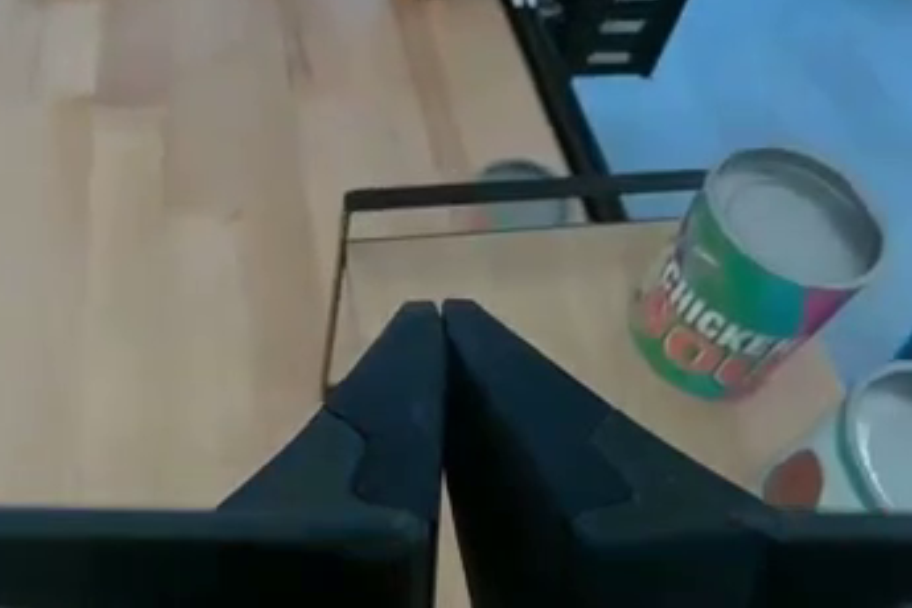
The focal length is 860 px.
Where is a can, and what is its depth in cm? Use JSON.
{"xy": [775, 255], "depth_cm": 28.8}
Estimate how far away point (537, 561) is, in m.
0.07
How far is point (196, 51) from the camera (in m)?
0.66
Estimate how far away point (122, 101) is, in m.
0.62
